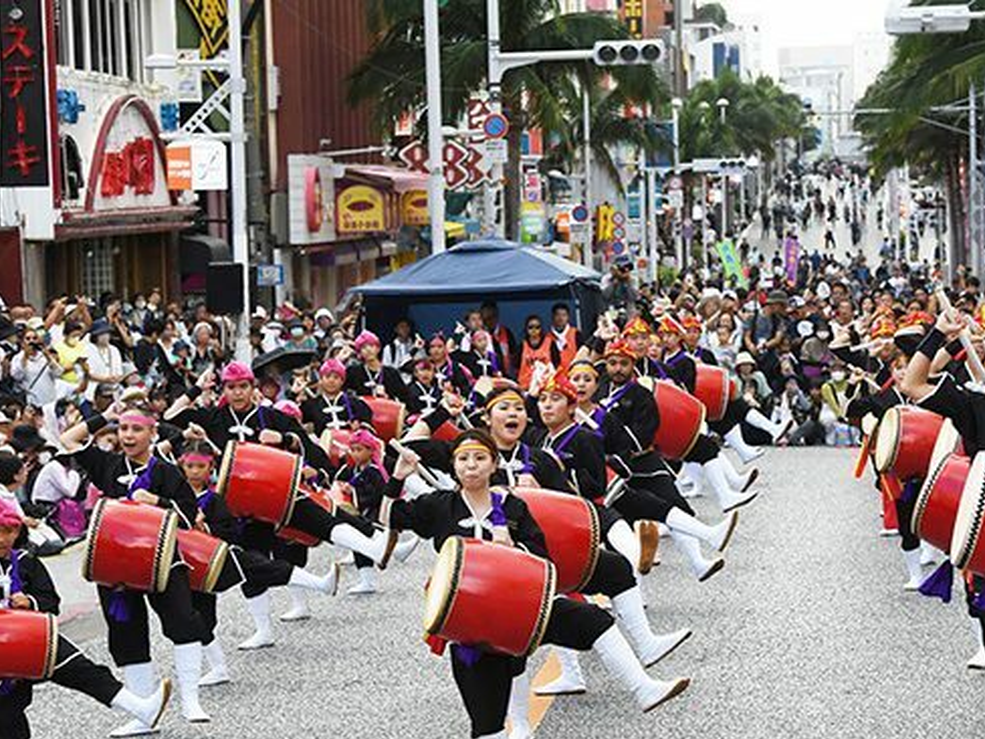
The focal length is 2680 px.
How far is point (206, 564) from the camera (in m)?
13.516
